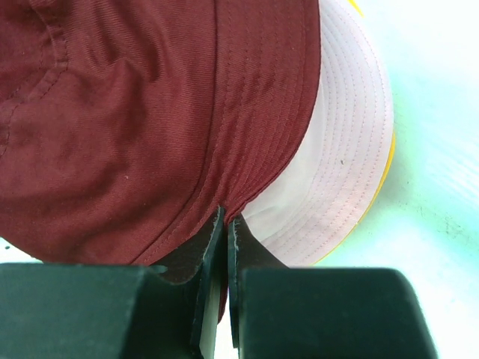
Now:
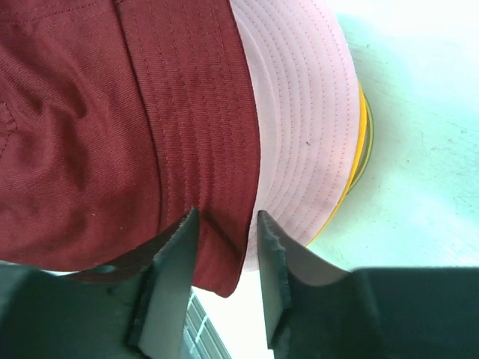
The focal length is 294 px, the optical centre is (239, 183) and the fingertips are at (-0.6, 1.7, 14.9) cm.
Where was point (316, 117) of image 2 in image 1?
[353, 140]
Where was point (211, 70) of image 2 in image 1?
[287, 80]
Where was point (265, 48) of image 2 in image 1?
[323, 69]
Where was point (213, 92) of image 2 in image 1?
[281, 98]
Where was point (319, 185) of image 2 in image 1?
[342, 203]
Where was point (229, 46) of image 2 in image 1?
[309, 65]
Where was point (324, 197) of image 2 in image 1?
[346, 214]
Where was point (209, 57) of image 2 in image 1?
[289, 68]
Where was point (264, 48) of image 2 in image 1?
[322, 68]
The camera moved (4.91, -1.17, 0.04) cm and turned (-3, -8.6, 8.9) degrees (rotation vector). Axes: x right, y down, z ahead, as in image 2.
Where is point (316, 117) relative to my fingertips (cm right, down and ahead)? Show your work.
Same point in image 1: (353, 140)
Lens distortion: small
With the camera's turn undone = (353, 140) rotated by (3, 8.6, -8.9) degrees = (399, 98)
Shift in x = 399 − 316 = 83 px
Pixels from centre = 399 − 239 = 160 px
Depth = (focal length × move right − pixels from centre × move ahead) ÷ shift = (294 × 4.91 − 160 × 0.04) ÷ 83 = (1443.54 − 6.4) ÷ 83 = 1437.14 ÷ 83 = 17.3 cm
Right of the camera = (x − centre x) × depth ÷ focal length = (316 − 239) × 17.3 ÷ 294 = 4.5 cm
Down from the camera = (y − centre y) × depth ÷ focal length = (117 − 183) × 17.3 ÷ 294 = -3.9 cm
Offset = (right, down, depth) − fingertips = (4.5, -3.9, 17.3) − (-0.6, 1.7, 14.9) = (5.1, -5.6, 2.4) cm
Between the fingers? no
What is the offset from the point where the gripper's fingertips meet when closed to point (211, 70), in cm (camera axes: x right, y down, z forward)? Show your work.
Same point in image 1: (287, 80)
Lens distortion: small
With the camera's turn undone = (287, 80) rotated by (3, 8.6, -8.9) degrees = (316, 49)
Shift in x = 316 − 211 = 105 px
Pixels from centre = 316 − 239 = 77 px
Depth = (focal length × move right − pixels from centre × move ahead) ÷ shift = (294 × 4.91 − 77 × 0.04) ÷ 105 = (1443.54 − 3.08) ÷ 105 = 1440.46 ÷ 105 = 13.7 cm
Right of the camera = (x − centre x) × depth ÷ focal length = (211 − 239) × 13.7 ÷ 294 = -1.3 cm
Down from the camera = (y − centre y) × depth ÷ focal length = (70 − 183) × 13.7 ÷ 294 = -5.3 cm
Offset = (right, down, depth) − fingertips = (-1.3, -5.3, 13.7) − (-0.6, 1.7, 14.9) = (-0.7, -7.0, -1.2) cm
Between the fingers? no
